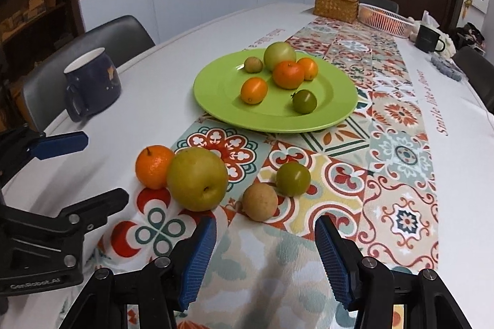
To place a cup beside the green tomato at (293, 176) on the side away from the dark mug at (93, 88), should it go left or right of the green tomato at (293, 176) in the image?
Right.
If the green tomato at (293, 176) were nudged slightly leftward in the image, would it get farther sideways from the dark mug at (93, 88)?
No.
